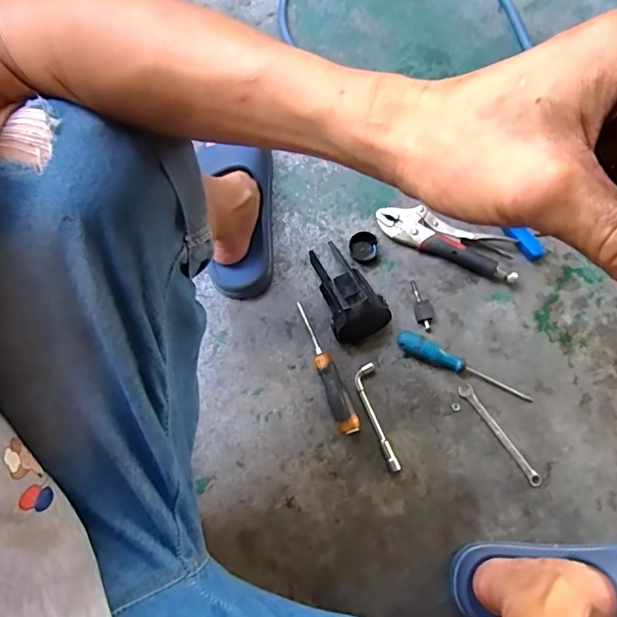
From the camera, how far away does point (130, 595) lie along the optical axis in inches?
12.43

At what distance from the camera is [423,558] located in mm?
599

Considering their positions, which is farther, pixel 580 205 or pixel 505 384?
pixel 505 384

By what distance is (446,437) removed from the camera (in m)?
0.638

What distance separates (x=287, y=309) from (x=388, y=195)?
0.238 m

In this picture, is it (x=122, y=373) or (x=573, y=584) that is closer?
(x=122, y=373)

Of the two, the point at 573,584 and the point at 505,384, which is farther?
the point at 505,384

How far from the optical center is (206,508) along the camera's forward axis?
61.5 centimetres

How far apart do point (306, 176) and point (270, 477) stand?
0.452m

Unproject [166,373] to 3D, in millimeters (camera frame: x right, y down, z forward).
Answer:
(-93, 43, 306)

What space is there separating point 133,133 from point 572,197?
23.2 cm

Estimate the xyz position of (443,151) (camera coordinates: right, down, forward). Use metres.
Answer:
(0.051, -0.059, 0.176)

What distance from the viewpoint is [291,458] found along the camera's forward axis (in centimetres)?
63.2

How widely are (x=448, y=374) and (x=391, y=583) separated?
10.90 inches

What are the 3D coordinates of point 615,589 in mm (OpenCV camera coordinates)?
(339, 311, 519)

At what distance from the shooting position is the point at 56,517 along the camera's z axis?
28.2 centimetres

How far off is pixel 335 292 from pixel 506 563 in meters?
0.385

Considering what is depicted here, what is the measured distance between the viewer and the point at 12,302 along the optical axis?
256 millimetres

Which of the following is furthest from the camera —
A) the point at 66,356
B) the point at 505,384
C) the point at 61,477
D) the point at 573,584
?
the point at 505,384

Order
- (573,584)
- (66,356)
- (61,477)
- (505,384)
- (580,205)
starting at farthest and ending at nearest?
(505,384)
(573,584)
(61,477)
(66,356)
(580,205)

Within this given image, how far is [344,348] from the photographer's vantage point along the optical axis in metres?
0.671

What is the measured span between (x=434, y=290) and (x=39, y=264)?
548 mm

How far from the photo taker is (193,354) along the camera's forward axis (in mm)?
366
